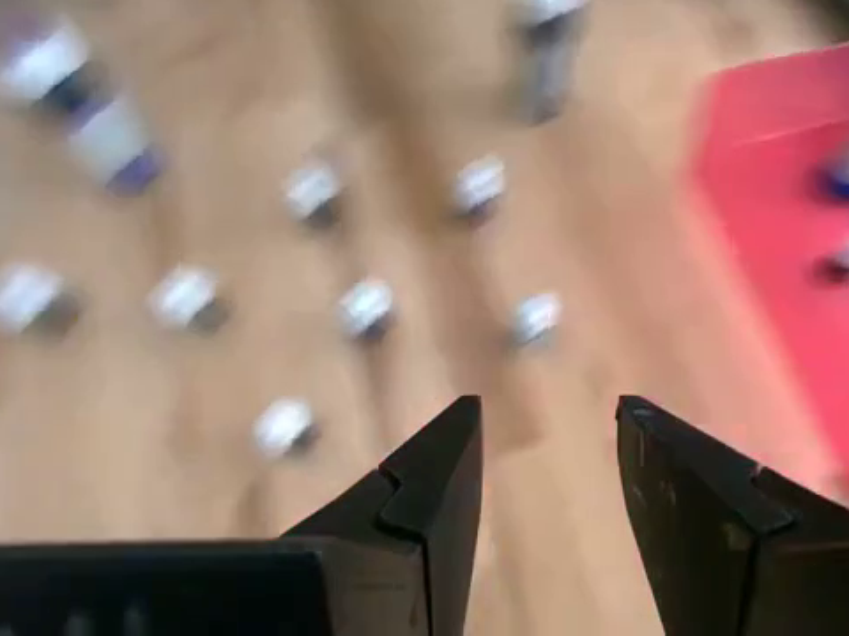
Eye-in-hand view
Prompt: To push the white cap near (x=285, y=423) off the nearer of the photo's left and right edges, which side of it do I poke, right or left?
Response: right

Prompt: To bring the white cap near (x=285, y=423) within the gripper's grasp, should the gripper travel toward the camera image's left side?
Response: yes

